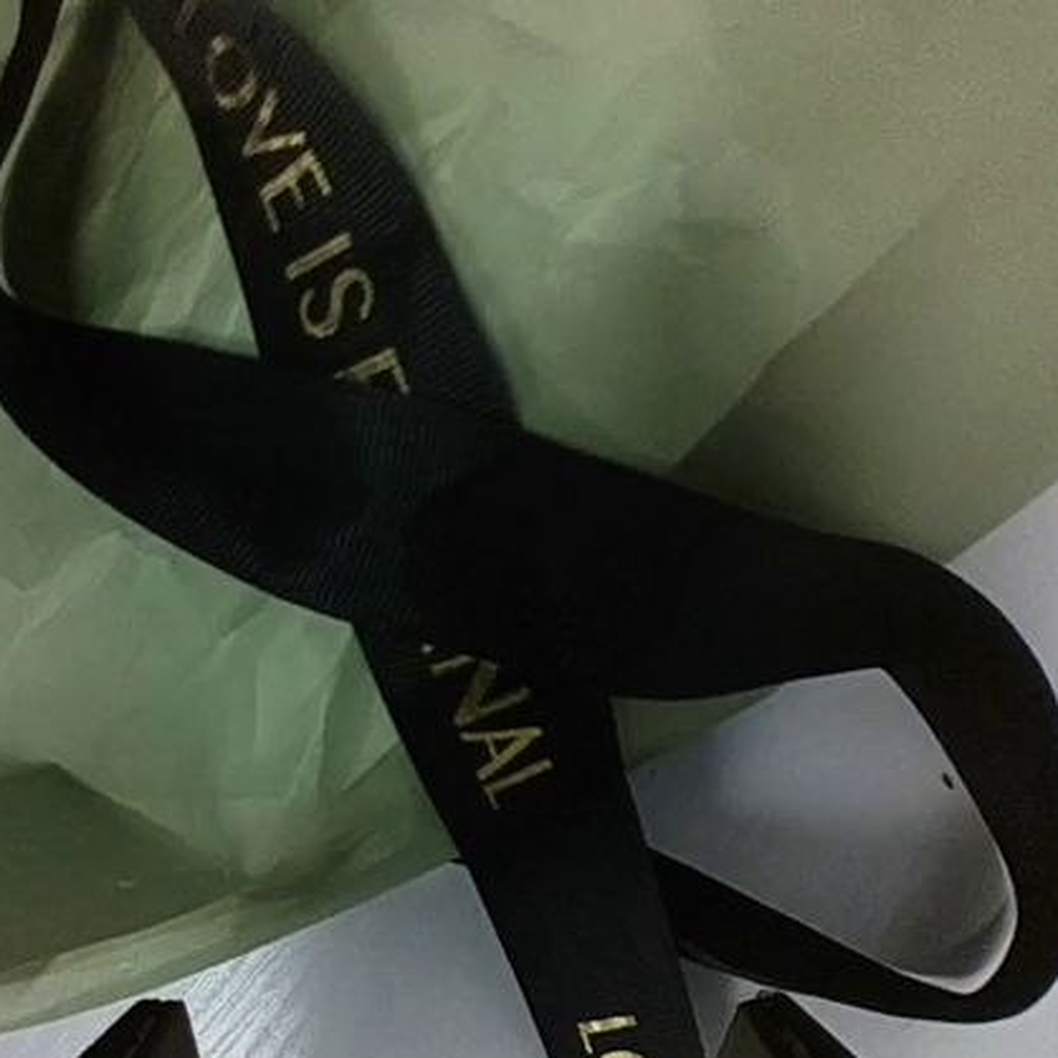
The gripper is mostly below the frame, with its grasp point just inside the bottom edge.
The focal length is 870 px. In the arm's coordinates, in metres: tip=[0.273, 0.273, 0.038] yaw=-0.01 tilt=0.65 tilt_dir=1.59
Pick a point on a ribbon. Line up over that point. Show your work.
Ribbon: pixel (426, 507)
Going straight down, the gripper lands at: (475, 967)
Offset right in the image ≈ -0.006 m
Offset up in the image ≈ 0.061 m
Image right, in the arm's axes = (cos(yaw), sin(yaw)) = (cos(-0.01), sin(-0.01)) = (1.000, -0.010)
Image up, in the arm's axes = (-sin(yaw), cos(yaw)) = (0.010, 1.000)
Move = offset right × image right + offset up × image up = -0.006 × (1.000, -0.010) + 0.061 × (0.010, 1.000) = (-0.005, 0.061) m
Target = tip + move = (0.273, 0.273) + (-0.005, 0.061) = (0.268, 0.334) m
Length of the move = √((-0.005)² + 0.061²) = 0.061 m
Lined up to begin with (within 0.02 m)? 0.061 ≥ 0.02, so no
